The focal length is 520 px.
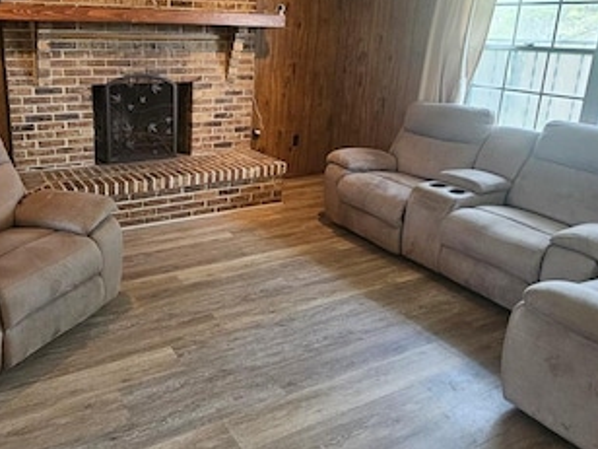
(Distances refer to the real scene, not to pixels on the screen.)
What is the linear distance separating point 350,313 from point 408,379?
21.6 inches

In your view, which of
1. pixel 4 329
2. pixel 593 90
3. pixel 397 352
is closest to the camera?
pixel 4 329

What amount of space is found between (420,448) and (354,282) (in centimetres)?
128

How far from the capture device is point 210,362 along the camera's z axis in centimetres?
242

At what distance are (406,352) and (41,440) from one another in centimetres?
167

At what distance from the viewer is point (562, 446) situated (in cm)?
224

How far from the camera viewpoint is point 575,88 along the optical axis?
12.3 ft

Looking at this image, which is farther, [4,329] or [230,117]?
[230,117]

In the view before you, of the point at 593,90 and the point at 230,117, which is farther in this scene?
the point at 230,117

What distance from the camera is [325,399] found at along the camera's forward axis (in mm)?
2295

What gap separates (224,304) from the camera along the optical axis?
2.90 meters

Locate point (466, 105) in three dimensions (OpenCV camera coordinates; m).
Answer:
(1.23, -0.93, 4.14)

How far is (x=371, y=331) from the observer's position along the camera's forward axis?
282 cm

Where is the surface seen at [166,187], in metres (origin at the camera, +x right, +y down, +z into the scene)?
(-1.04, -0.29, 3.83)

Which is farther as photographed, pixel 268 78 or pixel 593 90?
pixel 268 78

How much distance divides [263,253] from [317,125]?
2242mm

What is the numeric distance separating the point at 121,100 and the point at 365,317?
255 centimetres

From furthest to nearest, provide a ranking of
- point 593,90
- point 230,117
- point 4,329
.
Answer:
1. point 230,117
2. point 593,90
3. point 4,329

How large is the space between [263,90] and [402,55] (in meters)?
1.28

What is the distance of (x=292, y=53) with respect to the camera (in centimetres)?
492

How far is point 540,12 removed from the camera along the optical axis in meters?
3.85

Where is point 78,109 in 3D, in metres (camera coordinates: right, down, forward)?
(-1.73, -0.89, 3.73)

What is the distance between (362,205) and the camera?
3.80 m
